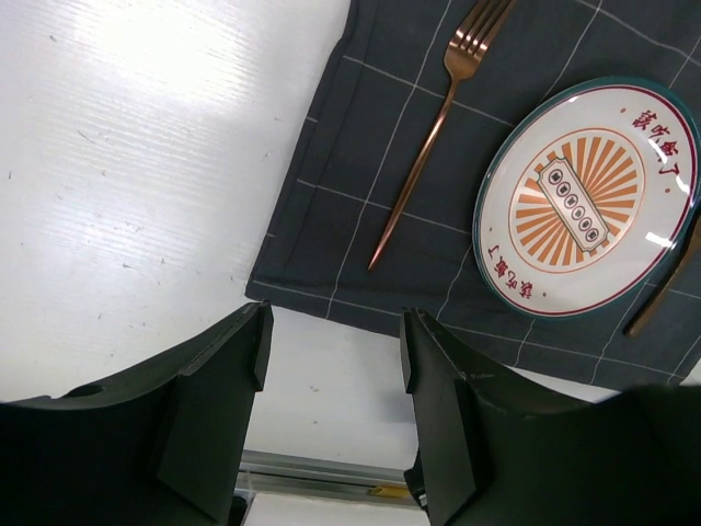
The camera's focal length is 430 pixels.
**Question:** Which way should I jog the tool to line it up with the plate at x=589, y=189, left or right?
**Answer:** Looks like right.

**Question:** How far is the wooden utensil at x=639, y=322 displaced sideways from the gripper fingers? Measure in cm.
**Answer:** I'd say 29.3 centimeters right.

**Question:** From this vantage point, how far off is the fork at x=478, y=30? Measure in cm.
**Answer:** Approximately 28.7 centimeters.

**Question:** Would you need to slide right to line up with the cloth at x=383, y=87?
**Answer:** Yep.

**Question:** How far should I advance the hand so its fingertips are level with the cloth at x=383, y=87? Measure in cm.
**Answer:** Close to 20.0 centimeters.

